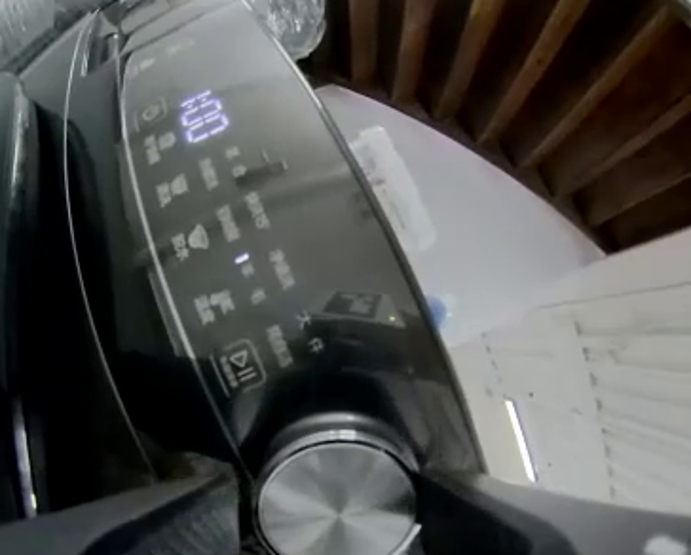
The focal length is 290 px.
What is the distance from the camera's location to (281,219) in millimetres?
114

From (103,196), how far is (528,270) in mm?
1944

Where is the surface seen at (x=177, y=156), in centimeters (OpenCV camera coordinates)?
(-7.5, -5.8, 11.8)

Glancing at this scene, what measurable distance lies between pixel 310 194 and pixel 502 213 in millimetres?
1838

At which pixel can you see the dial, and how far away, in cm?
(335, 508), 7.5 cm

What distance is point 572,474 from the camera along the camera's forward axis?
2.29 m

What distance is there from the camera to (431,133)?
170.1 cm

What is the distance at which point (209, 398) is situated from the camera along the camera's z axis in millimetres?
97

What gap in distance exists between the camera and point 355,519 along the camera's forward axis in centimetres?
7.5

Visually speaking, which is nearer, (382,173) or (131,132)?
(131,132)

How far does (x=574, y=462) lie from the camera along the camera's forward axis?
7.416 feet

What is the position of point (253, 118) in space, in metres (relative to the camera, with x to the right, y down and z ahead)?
(-0.041, -0.075, 0.126)

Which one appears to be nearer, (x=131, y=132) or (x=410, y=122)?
(x=131, y=132)

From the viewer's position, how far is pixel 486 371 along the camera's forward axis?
359.6 centimetres

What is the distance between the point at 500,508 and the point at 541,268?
6.479 feet

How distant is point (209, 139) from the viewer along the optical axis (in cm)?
12.1

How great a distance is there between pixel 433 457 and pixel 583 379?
3.01 m

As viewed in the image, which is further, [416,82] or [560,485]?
[560,485]
